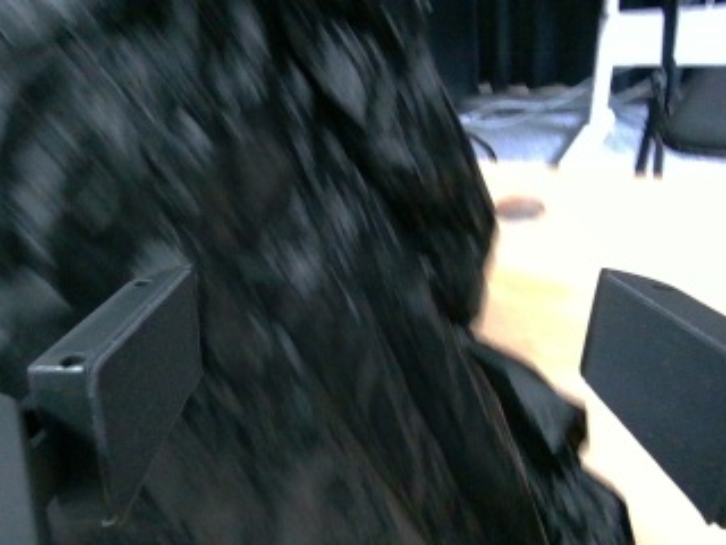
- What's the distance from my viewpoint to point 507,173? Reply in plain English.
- It's roughly 54.0 centimeters from the lens.
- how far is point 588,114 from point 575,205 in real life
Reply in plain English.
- The distance is about 164.9 centimeters.
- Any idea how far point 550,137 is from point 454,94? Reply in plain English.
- Approximately 43.8 centimeters.
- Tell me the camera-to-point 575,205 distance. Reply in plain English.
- Estimated at 47.4 centimeters.
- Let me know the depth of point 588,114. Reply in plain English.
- Maybe 189.2 centimeters.
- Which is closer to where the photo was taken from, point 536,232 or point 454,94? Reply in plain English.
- Point 536,232 is nearer.
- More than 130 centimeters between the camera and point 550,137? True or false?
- True
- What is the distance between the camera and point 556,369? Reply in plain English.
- 33.4 centimeters, roughly.
